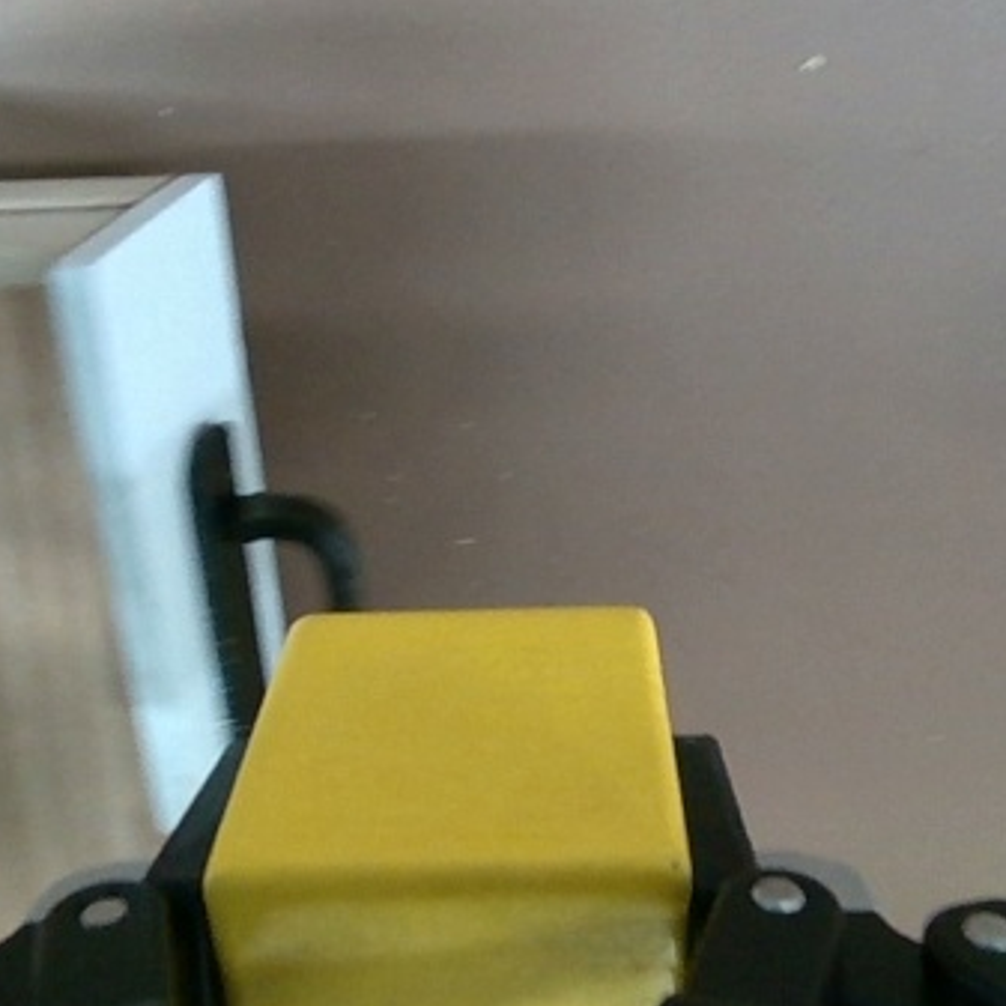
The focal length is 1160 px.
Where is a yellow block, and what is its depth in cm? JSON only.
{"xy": [452, 873], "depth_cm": 11.1}
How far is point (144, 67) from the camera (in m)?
0.40
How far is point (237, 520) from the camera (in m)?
0.28
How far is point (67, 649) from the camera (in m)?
0.28
